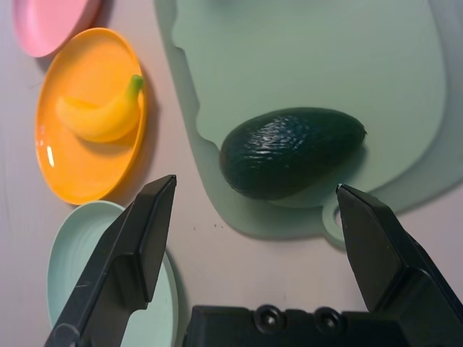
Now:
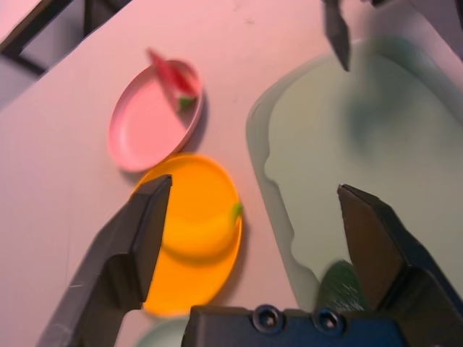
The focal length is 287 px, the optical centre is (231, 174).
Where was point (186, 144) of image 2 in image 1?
[96, 15]
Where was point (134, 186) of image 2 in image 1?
[45, 75]
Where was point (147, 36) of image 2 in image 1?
out of view
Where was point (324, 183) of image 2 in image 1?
[232, 41]
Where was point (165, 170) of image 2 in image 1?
[71, 50]
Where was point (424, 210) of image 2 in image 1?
[335, 59]
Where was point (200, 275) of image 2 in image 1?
[111, 161]
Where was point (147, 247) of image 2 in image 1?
on the gripper
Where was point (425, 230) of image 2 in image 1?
[332, 84]
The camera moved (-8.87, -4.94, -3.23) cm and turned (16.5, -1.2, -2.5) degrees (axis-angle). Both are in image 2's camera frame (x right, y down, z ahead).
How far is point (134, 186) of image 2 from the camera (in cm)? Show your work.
Same point in image 1: (45, 75)
Lens distortion: small
Without the rotation = (45, 75) rotated by (-16.5, 1.2, 2.5) degrees = (66, 155)
Disparity in x = 66 − 134 = -68 px
Pixels from centre = 66 − 231 = -165 px
Depth = (focal length × move right − pixels from centre × move ahead) / disparity = (287 × (-8.87) − (-165) × (-3.23)) / (-68) = (-2545.69 − 532.95) / (-68) = -3078.64 / (-68) = 45.3 cm
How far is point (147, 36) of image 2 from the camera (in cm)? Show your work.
Same point in image 1: out of view, so can't triangulate
Depth by eye ≈ 59.3 cm
